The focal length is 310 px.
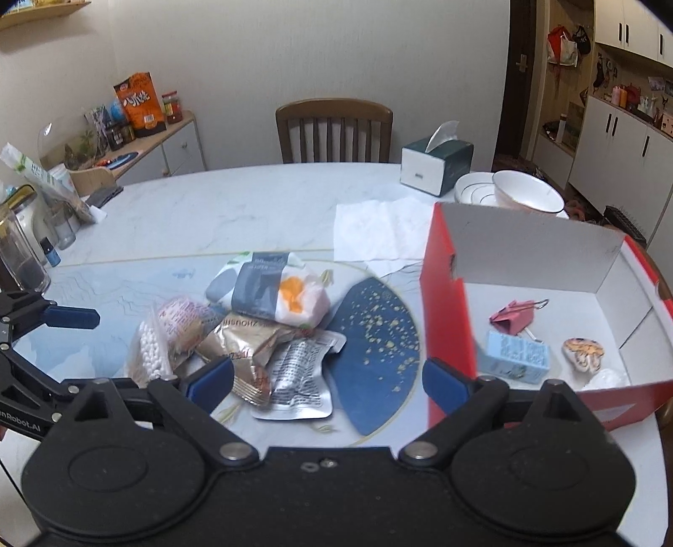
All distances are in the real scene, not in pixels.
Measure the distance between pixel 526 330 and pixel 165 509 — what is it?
1.194ft

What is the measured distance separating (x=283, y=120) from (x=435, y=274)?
1060mm

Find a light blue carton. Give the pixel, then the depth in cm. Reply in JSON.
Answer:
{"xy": [518, 356], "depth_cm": 24.7}

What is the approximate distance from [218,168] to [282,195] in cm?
91.7

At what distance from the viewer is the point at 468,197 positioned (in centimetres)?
43.2

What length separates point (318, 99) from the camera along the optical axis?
1.033 meters

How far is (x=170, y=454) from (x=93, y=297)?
1.507 feet

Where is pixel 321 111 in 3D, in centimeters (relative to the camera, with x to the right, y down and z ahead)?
(-3.5, -67.1, 106.1)

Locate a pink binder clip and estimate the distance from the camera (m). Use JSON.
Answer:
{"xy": [515, 316], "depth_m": 0.288}

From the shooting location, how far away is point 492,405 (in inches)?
2.87

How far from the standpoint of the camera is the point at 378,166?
0.607 m

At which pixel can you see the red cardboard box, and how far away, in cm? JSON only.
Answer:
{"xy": [446, 303], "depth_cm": 23.8}

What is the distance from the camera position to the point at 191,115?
1.066 metres

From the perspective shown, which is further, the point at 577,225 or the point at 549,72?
the point at 549,72

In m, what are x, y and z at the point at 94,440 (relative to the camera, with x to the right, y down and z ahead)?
(-0.050, 0.032, 0.046)

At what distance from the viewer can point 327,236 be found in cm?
44.0

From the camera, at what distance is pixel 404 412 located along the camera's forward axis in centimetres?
25.4

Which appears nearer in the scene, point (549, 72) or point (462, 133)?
point (462, 133)

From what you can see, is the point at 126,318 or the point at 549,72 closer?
the point at 126,318

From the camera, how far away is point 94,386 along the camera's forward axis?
2.68 inches
